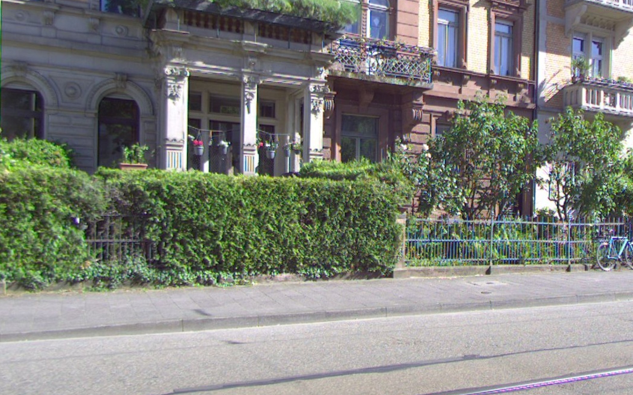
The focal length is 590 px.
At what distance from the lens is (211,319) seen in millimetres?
8077

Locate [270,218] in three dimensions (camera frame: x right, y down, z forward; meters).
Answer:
(-0.81, 0.38, 11.05)

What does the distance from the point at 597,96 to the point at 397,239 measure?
43.1ft

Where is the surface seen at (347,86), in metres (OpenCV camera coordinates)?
(0.99, -3.28, 18.33)

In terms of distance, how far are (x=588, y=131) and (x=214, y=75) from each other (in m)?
9.55

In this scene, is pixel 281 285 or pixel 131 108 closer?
pixel 281 285

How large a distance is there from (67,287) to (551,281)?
9.01 m

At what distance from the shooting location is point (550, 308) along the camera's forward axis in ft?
30.7

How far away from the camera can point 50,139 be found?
50.3 ft

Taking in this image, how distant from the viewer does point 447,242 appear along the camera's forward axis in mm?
15002

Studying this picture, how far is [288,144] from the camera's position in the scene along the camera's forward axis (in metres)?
16.8

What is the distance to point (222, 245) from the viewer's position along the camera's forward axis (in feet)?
35.3

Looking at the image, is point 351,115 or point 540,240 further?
point 351,115

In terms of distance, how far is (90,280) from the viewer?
10.00 meters

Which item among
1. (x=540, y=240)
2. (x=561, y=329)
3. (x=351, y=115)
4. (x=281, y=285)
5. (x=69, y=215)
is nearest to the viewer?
(x=561, y=329)

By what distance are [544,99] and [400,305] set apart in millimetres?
14899

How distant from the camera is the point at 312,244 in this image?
1139cm

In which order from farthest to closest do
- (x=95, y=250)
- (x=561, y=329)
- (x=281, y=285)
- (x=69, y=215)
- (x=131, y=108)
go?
(x=131, y=108) > (x=95, y=250) > (x=281, y=285) > (x=69, y=215) > (x=561, y=329)

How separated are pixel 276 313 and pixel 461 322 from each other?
262 centimetres

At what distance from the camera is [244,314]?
844 cm

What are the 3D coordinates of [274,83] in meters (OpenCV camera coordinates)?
(-1.03, -2.80, 15.39)

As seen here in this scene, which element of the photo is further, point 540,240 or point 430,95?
point 430,95

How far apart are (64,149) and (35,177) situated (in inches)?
220
